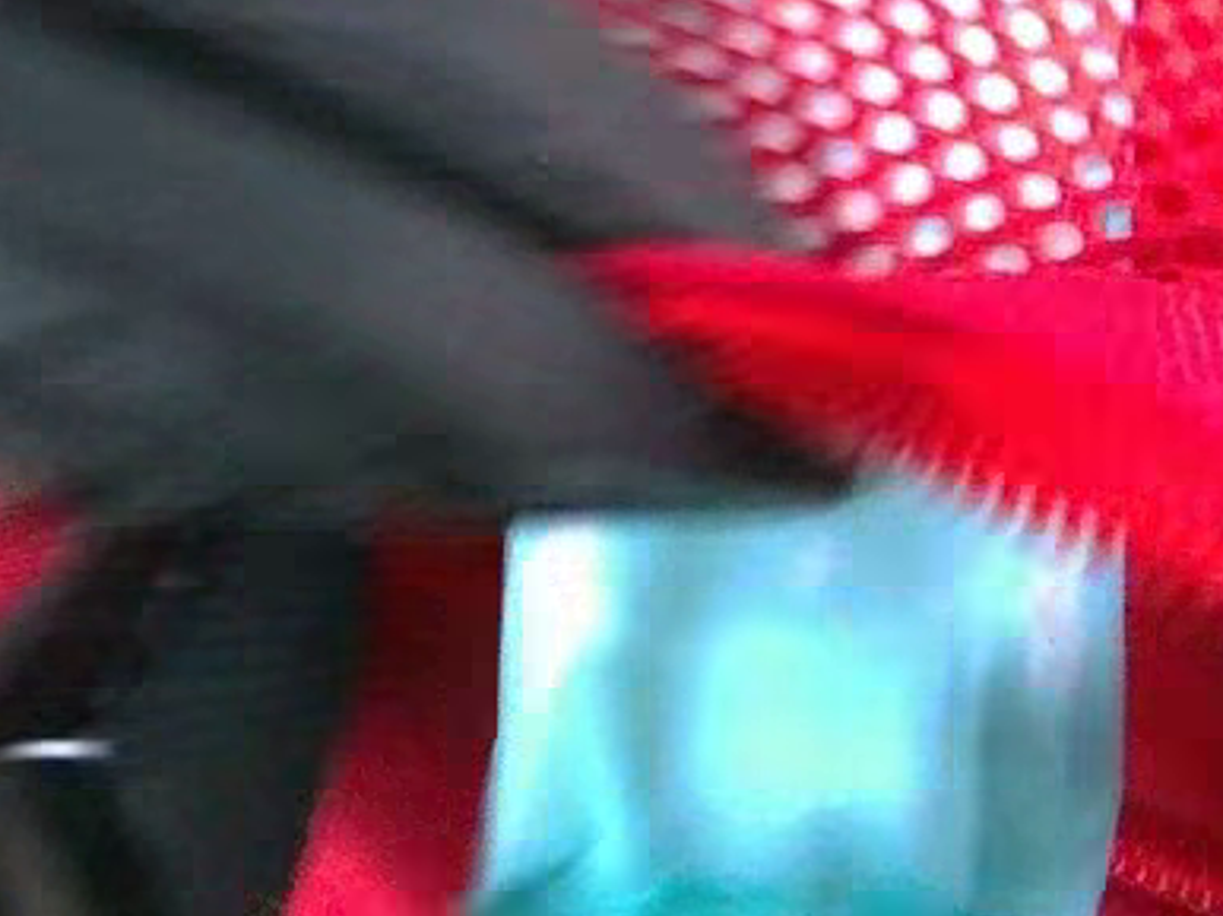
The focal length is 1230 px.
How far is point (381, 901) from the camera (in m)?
0.090
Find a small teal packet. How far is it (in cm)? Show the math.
Position in the image: (793, 746)
Edges: (499, 721), (1120, 777)
Apparent span = √((1120 − 499)² + (777 − 721)²) = 624 px
Actual span ≈ 4.2 cm
Depth = focal length × actual span ÷ apparent span = 1230 × 4.2 ÷ 624 = 8.3 cm
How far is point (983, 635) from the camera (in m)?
0.081
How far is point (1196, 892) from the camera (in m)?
0.083
